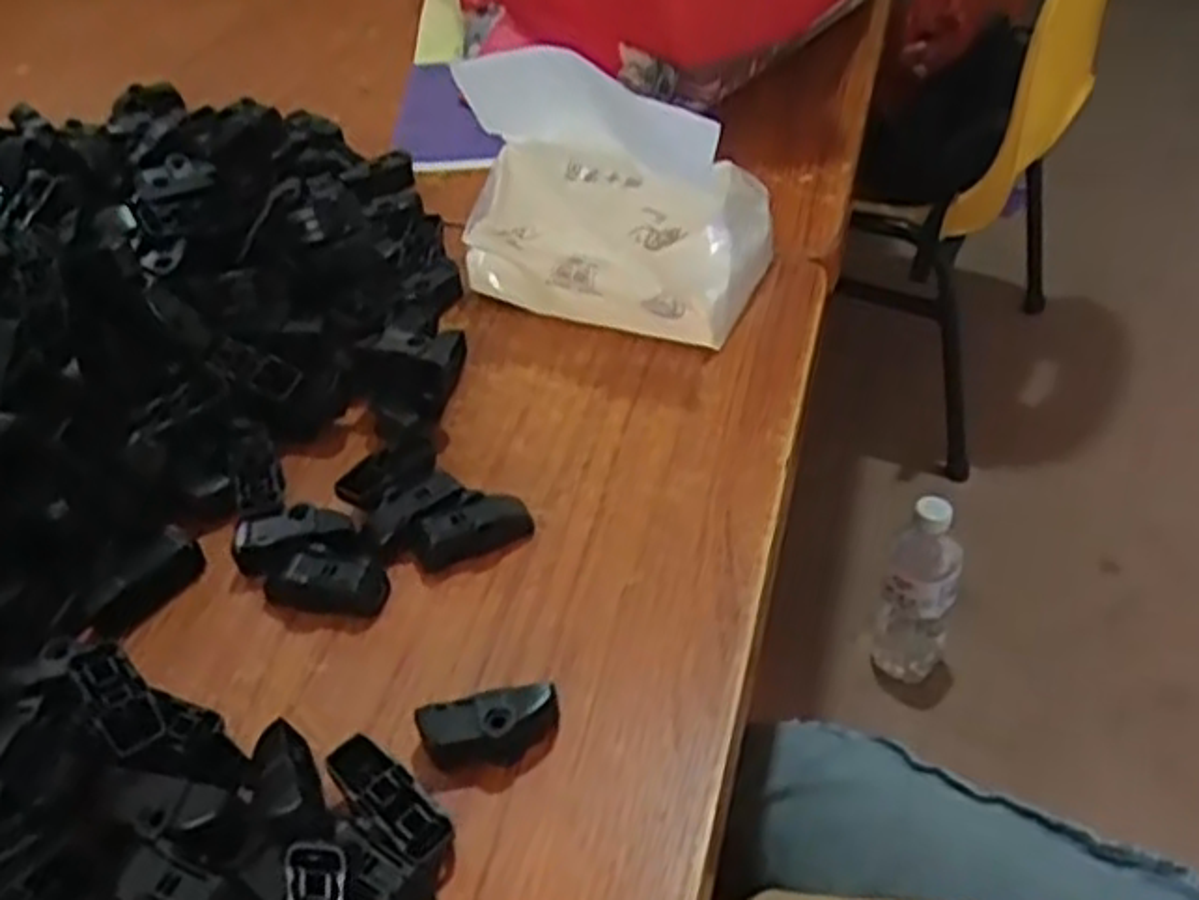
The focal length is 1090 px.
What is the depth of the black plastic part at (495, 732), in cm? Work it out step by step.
Endpoints: (421, 742), (559, 715)
Actual span ≈ 4.6 cm
Span in pixels = sqrt((559 - 421)^2 + (742 - 715)^2) = 141 px
Distance from the camera = focal length * actual span / span in pixels = 1090 * 4.6 / 141 = 35.6 cm
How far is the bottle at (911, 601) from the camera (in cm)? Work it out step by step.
Endpoints: (941, 496), (895, 680)
Actual span ≈ 18.2 cm
Span in pixels = sqrt((941 - 895)^2 + (680 - 496)^2) = 190 px
Distance from the camera = focal length * actual span / span in pixels = 1090 * 18.2 / 190 = 104.4 cm
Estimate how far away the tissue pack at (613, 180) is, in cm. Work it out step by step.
Endpoints: (463, 230), (772, 230)
Actual span ≈ 14.8 cm
Span in pixels = 772 - 463 = 309 px
Distance from the camera = focal length * actual span / span in pixels = 1090 * 14.8 / 309 = 52.2 cm
